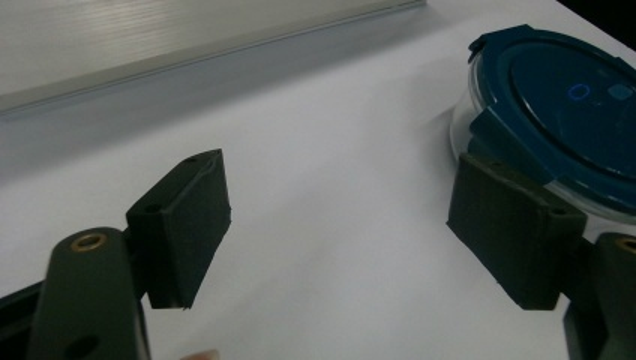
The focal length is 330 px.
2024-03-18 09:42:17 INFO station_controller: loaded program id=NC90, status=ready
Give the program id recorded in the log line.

The program id is NC90.

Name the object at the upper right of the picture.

It is a round, clear container with a blue snap-on lid.

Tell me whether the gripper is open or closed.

The gripper is open, with a wide gap between its two jaws.

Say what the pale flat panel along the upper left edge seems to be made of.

It seems to be made of pale wood or a wood-look board.

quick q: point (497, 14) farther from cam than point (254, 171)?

Yes.

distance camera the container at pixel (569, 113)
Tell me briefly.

17.5 cm, roughly.

